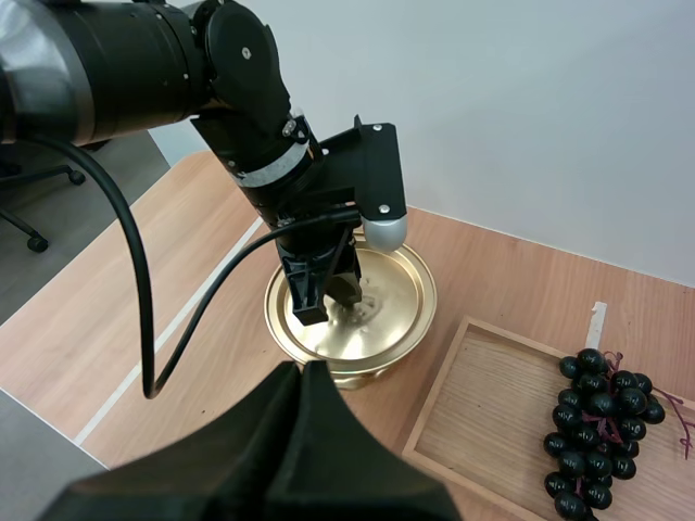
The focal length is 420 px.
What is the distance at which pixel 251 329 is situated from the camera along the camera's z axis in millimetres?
500

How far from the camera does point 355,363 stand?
1.253ft

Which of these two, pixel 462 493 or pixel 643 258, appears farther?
pixel 643 258

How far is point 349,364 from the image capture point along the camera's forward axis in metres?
0.382

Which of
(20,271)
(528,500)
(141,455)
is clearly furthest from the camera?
(20,271)

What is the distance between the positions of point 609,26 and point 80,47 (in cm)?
35.0

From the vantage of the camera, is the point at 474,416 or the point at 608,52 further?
the point at 474,416

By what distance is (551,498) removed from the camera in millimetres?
354

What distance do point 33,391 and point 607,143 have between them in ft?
2.190

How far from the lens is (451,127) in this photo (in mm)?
455

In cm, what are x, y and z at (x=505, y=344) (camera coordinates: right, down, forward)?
(16.1, 8.4, 44.1)

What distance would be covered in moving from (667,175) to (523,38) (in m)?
0.183

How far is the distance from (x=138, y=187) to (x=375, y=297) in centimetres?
173.5

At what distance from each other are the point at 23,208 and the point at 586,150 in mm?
2208

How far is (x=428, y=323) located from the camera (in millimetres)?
397

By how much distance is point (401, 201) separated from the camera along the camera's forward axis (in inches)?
10.73

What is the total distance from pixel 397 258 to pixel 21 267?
5.806 feet

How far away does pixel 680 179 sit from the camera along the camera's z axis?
0.379m

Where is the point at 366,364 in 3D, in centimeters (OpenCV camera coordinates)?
(1.3, 9.0, 37.9)

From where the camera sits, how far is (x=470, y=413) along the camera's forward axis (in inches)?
15.93

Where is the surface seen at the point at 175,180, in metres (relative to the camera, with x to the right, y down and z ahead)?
(-0.291, -0.138, 0.689)

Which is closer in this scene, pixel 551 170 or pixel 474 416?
pixel 474 416

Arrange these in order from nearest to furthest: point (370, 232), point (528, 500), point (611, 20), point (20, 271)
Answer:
point (370, 232) < point (611, 20) < point (528, 500) < point (20, 271)
